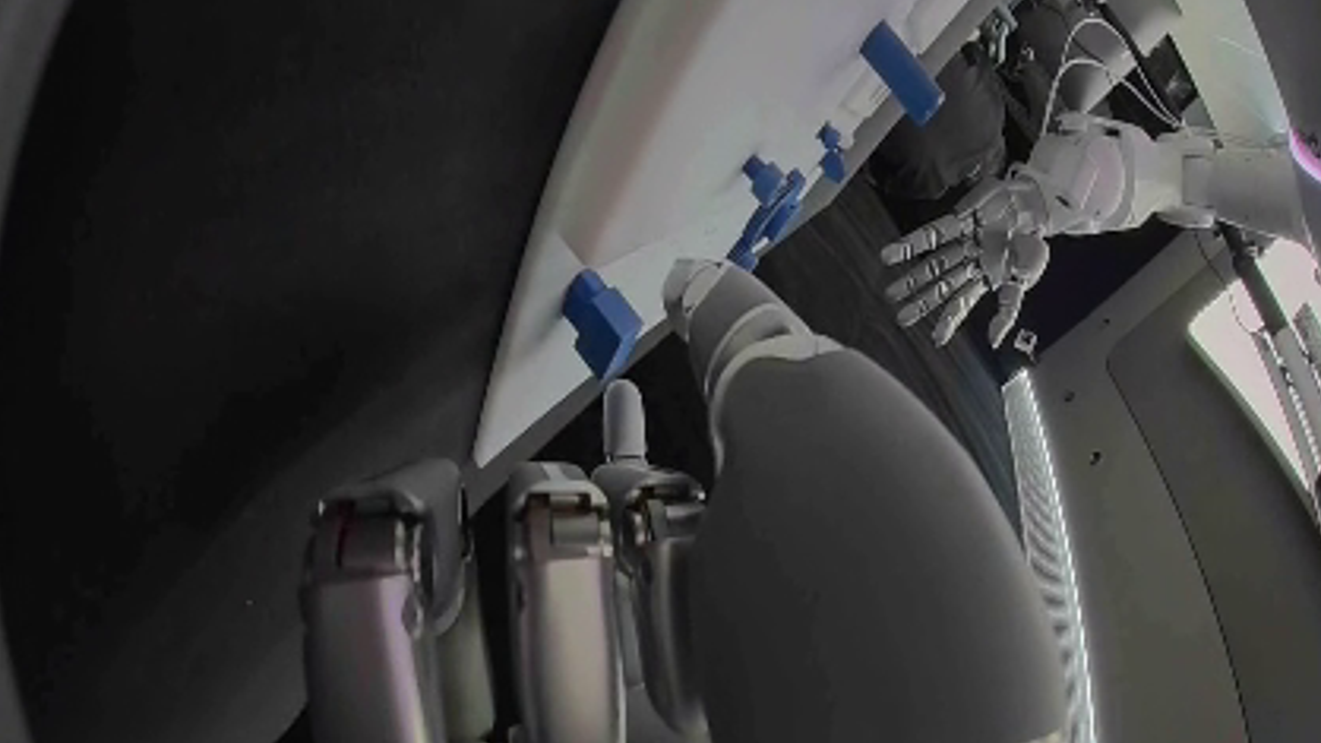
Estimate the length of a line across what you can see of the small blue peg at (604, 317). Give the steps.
True span ≈ 2.2 cm
Endpoints: (577, 345), (624, 298)
Apparent span = sqrt((624 - 577)^2 + (345 - 298)^2) = 66 px
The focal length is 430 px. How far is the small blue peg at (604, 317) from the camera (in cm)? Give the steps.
Depth = focal length * true span / apparent span = 430 * 2.2 / 66 = 14.3 cm
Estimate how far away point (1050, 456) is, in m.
2.11
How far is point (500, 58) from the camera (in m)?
0.06
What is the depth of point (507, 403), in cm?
15.9
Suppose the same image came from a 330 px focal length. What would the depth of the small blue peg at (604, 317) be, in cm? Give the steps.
Depth = focal length * true span / apparent span = 330 * 2.2 / 66 = 11.0 cm
